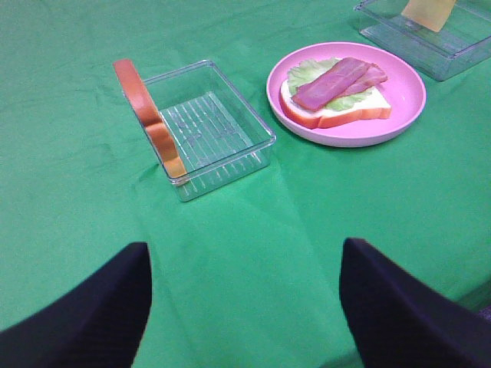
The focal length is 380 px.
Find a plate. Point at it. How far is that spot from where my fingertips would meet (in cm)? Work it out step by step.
Where the fingertips would meet: at (243, 266), depth: about 12.1 cm
Plate: at (404, 91), depth: about 53.0 cm
Forward = object depth - fingertip depth = 53.0 - 12.1 = 40.9 cm
Right of the fingertips: about 22.4 cm
Down from the fingertips: about -13.7 cm
Straight-line distance = sqrt(forward^2 + right^2 + down^2) = sqrt(40.9^2 + 22.4^2 + (-13.7)^2) = 48.6 cm
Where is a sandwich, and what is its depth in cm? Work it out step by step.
Pixel: (331, 92)
Edges: (279, 96), (378, 89)
Apparent span = sqrt((378 - 279)^2 + (96 - 89)^2) = 99 px
Actual span: about 13.5 cm
Depth = focal length * actual span / apparent span = 380 * 13.5 / 99 = 51.8 cm
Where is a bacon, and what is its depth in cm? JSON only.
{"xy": [312, 95], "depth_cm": 50.1}
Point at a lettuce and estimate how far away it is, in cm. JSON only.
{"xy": [309, 69], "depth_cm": 55.4}
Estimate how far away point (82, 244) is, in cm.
41.3
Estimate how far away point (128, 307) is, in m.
0.099
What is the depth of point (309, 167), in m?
0.467
